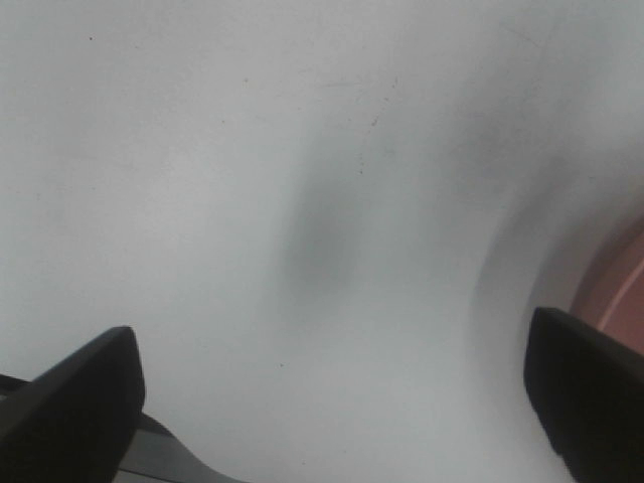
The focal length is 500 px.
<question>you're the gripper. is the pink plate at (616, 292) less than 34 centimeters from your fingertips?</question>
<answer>Yes.</answer>
